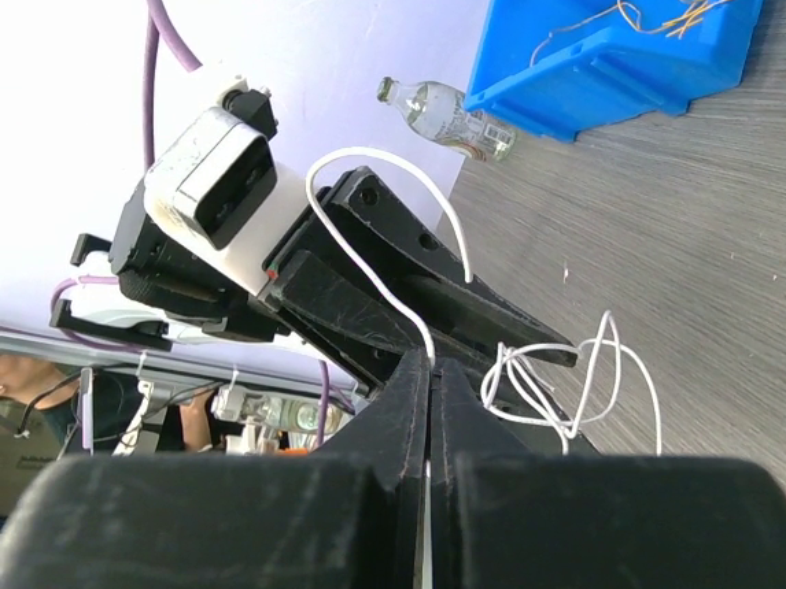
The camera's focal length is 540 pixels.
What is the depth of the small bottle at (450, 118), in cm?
62.9
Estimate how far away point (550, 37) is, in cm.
53.7
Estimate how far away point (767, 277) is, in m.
0.328
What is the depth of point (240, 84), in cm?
20.6
